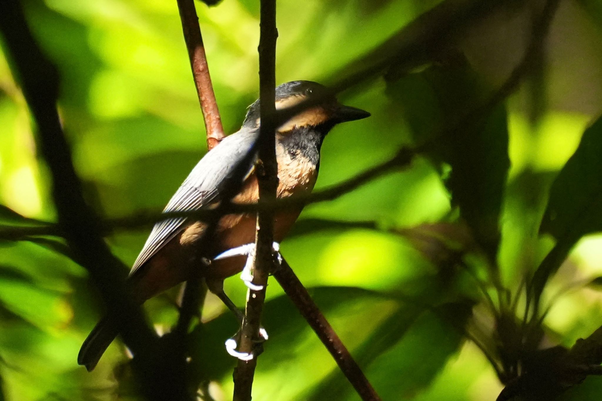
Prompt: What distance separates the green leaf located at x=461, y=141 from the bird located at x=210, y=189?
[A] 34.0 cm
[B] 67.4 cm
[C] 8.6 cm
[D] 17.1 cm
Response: C

